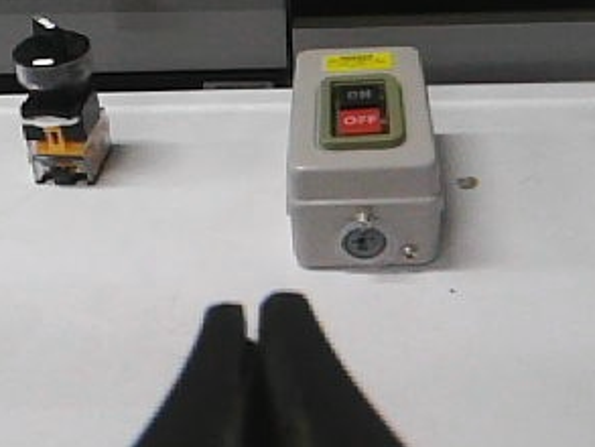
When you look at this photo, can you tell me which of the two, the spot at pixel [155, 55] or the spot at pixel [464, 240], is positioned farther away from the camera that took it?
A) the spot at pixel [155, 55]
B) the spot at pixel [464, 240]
A)

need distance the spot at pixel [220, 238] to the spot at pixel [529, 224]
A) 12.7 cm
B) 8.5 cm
A)

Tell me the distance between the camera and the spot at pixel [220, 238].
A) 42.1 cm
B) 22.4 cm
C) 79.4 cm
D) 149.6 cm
A)

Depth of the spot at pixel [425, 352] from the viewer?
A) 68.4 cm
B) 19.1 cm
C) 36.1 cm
C)

